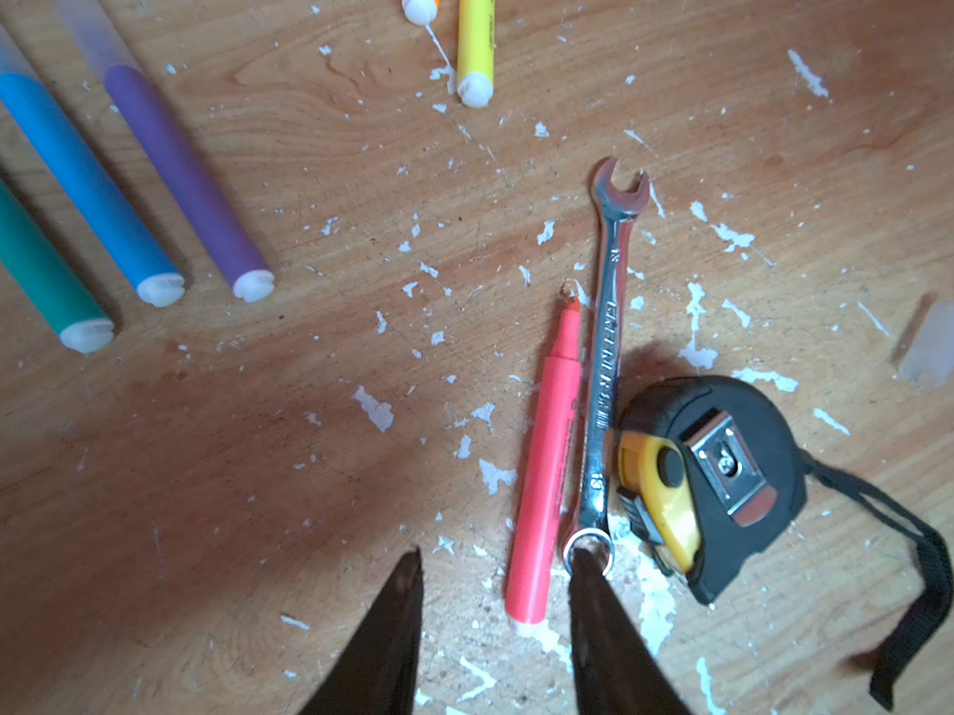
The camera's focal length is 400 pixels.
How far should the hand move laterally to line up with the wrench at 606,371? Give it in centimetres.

Right 5.1 cm.

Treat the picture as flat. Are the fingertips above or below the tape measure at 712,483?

Below.

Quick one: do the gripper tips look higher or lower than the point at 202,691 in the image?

Higher.

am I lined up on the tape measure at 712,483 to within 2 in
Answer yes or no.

No.

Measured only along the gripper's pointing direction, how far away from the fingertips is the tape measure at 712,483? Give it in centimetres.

~4.2 cm.

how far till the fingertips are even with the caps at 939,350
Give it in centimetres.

~9.5 cm.

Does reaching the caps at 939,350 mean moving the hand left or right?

Right.

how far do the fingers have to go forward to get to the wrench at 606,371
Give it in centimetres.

~8.3 cm.

